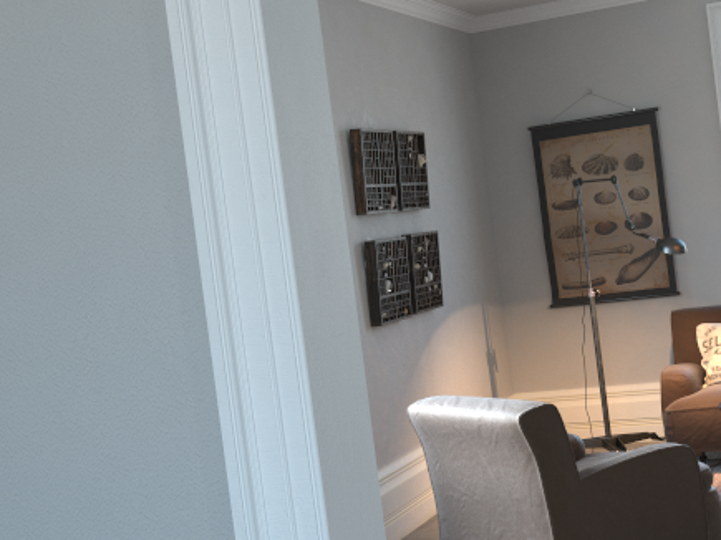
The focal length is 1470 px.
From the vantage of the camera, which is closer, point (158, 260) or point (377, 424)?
point (158, 260)

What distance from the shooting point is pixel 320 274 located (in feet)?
7.06

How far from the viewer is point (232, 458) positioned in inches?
82.0

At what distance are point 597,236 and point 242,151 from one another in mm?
7268

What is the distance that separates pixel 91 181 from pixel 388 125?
560 centimetres

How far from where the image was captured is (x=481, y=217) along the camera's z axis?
30.1ft

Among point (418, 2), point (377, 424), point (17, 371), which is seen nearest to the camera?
point (17, 371)

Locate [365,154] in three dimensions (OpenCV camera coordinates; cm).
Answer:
(2, -55, 713)

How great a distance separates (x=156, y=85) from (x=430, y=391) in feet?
19.2

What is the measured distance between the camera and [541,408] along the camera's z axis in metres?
5.27

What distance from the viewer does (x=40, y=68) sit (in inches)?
86.5

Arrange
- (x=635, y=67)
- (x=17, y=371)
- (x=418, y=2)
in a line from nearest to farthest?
(x=17, y=371) < (x=418, y=2) < (x=635, y=67)

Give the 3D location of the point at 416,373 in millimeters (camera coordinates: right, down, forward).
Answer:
(289, 540, 7695)

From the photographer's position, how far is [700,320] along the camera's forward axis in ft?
27.6

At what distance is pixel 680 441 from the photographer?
7807 mm

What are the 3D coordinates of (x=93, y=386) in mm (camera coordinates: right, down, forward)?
(-404, 177, 2200)

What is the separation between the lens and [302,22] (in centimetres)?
220

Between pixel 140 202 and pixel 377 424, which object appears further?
pixel 377 424

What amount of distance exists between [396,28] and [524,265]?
203 centimetres

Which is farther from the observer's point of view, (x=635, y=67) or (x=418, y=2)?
(x=635, y=67)

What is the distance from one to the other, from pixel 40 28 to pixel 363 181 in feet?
16.1

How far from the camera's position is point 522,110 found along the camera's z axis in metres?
9.31

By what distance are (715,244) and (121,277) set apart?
7227mm
